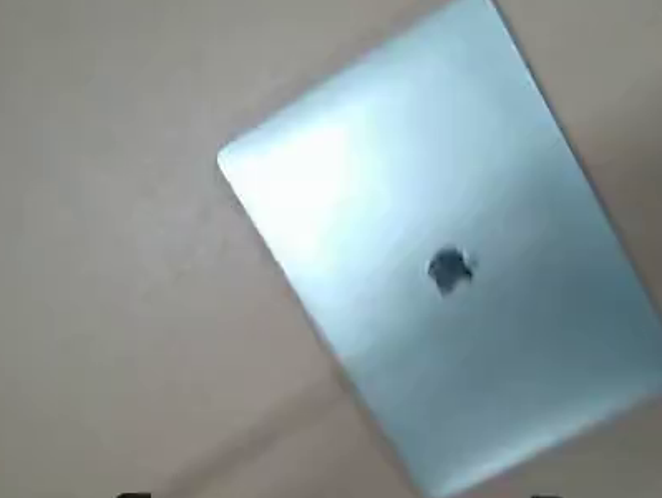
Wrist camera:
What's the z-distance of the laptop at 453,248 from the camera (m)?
0.460 m
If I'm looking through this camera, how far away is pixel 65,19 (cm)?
47.8 cm
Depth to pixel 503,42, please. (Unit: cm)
43.5 cm
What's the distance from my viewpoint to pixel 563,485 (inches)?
18.7 in
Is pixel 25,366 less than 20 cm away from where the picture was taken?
no
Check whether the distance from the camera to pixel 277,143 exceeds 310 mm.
yes
